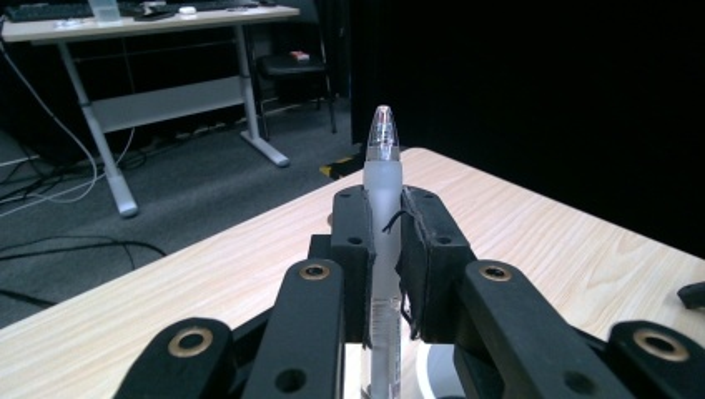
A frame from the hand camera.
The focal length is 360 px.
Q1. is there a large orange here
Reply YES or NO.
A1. NO

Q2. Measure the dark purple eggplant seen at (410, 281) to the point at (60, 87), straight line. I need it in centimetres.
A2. No dark purple eggplant in this image

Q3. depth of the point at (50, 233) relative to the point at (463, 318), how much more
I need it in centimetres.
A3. 139.9cm

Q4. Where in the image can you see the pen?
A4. (383, 175)

